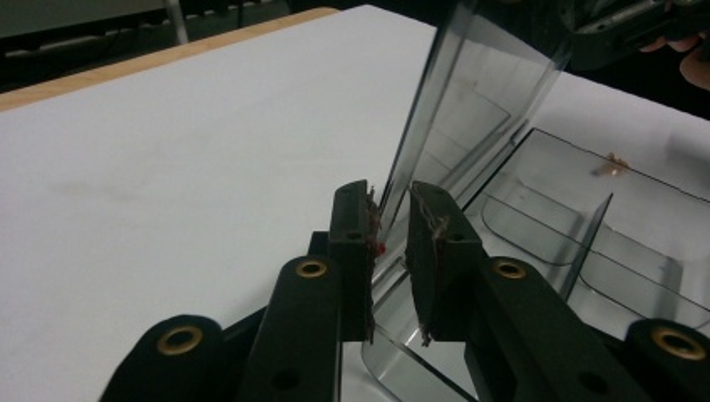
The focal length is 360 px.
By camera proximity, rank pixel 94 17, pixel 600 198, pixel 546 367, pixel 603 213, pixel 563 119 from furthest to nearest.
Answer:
pixel 94 17 > pixel 563 119 > pixel 600 198 > pixel 603 213 > pixel 546 367

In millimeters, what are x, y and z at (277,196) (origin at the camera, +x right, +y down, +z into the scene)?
(-52, -3, 240)

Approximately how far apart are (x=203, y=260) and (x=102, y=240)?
6.1 centimetres

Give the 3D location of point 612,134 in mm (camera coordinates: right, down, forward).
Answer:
(231, -60, 324)

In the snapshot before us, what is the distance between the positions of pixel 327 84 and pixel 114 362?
0.924ft

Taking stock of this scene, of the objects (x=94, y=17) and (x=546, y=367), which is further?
(x=94, y=17)

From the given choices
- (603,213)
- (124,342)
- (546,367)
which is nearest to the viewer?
(546,367)

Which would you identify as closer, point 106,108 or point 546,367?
point 546,367

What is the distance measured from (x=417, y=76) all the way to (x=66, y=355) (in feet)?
1.173

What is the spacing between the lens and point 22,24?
1.290 metres

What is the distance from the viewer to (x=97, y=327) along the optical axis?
0.170 meters

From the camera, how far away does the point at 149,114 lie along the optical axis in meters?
0.299

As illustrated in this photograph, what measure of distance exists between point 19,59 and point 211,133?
1.846m

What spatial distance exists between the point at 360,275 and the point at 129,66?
1.320ft

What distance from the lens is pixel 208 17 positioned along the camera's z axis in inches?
78.99

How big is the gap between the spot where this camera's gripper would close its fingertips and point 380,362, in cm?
6.5

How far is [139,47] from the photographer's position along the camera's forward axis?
165.5cm

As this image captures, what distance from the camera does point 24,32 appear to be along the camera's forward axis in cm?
130.7

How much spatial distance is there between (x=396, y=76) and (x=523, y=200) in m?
0.197

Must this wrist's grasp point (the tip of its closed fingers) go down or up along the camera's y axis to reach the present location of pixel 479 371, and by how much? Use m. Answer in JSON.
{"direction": "down", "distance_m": 0.027}

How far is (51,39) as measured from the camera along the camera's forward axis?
1.549 m

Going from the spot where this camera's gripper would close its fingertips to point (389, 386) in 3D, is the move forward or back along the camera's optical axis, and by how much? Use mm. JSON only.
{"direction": "forward", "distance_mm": 42}

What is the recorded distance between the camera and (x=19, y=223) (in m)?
0.211

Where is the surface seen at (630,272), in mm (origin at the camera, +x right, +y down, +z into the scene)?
(162, 42, 212)

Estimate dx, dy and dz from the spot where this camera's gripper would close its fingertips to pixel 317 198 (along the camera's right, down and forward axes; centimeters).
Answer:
(-3.5, -0.9, 12.8)

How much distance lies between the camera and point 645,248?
0.747 feet

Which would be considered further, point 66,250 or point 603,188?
point 603,188
